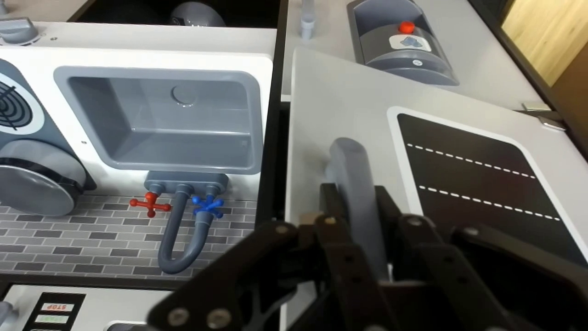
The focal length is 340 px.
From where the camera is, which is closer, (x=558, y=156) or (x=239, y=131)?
(x=558, y=156)

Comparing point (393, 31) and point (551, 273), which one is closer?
point (551, 273)

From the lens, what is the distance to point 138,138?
56.0cm

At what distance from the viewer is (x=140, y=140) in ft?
1.826

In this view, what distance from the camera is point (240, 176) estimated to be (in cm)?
55.0

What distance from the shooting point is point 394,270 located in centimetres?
13.7

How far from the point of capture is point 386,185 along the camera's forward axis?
20.5 centimetres

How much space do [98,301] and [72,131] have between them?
25.6 centimetres

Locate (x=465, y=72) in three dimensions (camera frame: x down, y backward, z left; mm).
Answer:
(-109, -388, -198)

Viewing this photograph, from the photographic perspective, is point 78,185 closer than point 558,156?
No

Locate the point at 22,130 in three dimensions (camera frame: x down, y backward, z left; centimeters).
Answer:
(-5.3, -48.7, 39.2)

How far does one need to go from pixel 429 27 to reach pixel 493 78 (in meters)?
0.119

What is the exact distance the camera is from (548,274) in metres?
0.098

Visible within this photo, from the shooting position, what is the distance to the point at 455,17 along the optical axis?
488mm

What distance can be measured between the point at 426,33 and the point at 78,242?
59.8 cm

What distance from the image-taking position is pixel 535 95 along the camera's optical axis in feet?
1.184

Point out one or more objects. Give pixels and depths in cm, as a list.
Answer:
- grey handle (359,206): 15.2 cm

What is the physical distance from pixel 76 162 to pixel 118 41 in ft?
0.753
